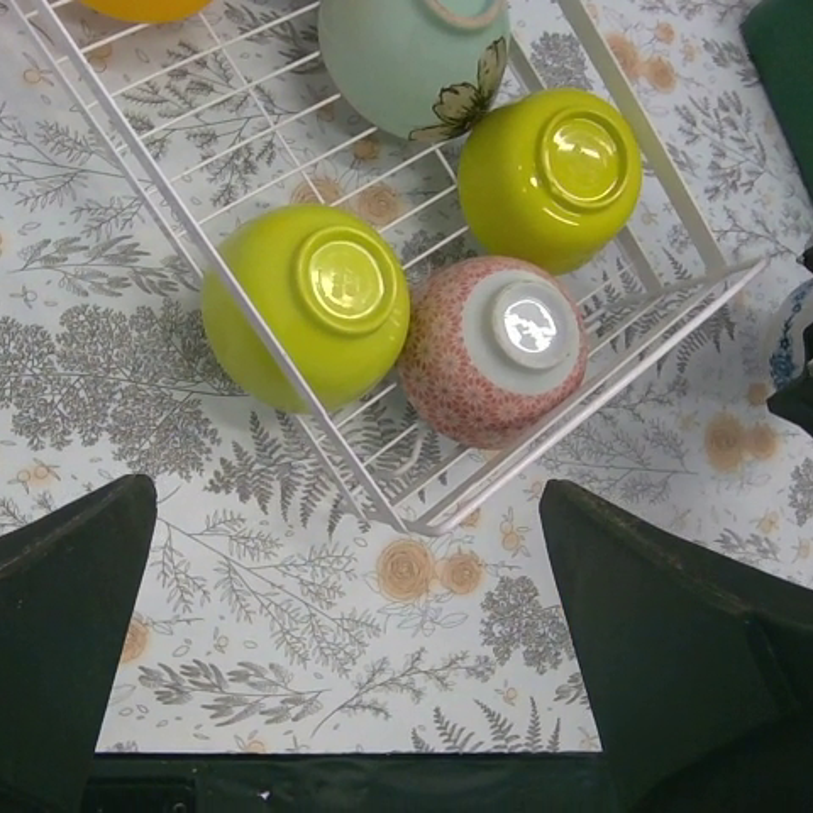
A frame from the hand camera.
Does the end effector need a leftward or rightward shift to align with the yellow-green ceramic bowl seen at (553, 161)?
Right

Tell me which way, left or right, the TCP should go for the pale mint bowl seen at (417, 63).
Right

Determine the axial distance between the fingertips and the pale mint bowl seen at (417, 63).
About 28.8 centimetres

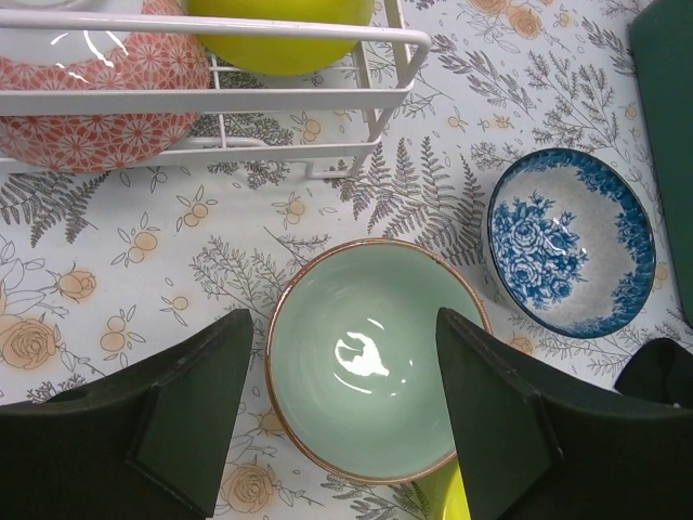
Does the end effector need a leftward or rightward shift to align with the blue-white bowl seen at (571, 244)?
Right

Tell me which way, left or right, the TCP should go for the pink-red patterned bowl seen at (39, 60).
Left

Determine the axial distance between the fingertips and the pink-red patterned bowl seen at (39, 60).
About 8.4 centimetres

